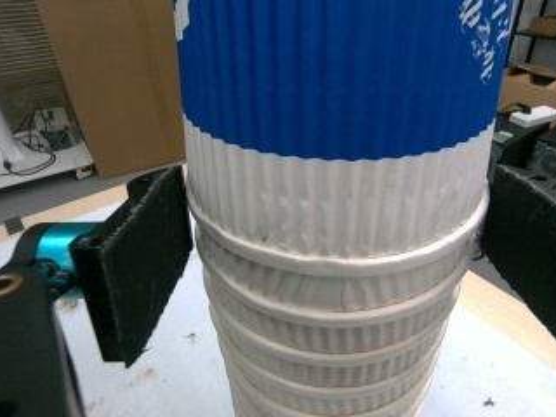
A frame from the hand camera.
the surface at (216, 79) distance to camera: 65 mm
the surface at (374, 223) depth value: 67 mm
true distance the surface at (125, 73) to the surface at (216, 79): 1814 mm
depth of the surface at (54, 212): 600 mm
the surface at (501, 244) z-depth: 96 mm
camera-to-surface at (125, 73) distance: 1667 mm
